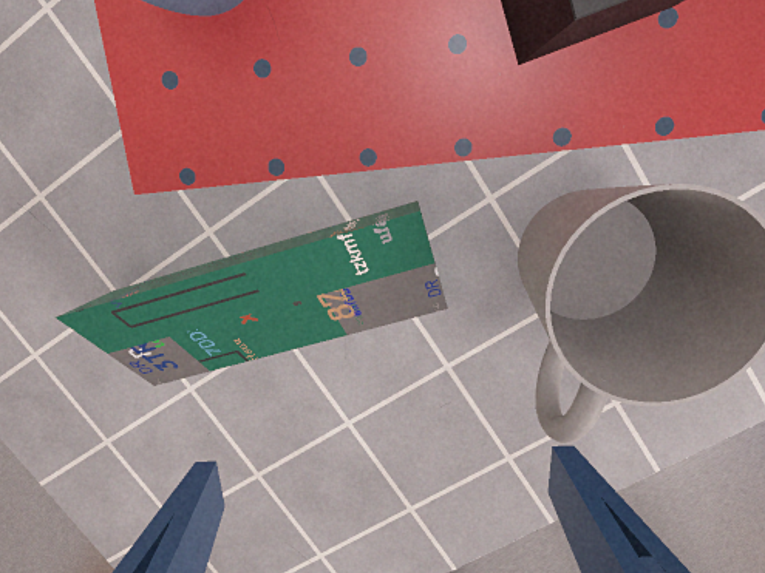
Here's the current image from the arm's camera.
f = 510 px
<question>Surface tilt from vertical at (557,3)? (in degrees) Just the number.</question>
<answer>0</answer>
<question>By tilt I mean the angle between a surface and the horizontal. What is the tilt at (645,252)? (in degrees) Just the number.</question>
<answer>0</answer>
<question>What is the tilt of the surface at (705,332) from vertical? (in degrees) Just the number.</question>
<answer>5</answer>
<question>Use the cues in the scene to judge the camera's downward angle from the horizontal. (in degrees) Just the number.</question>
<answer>75</answer>
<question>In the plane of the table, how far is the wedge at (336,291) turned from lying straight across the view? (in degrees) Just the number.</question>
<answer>16</answer>
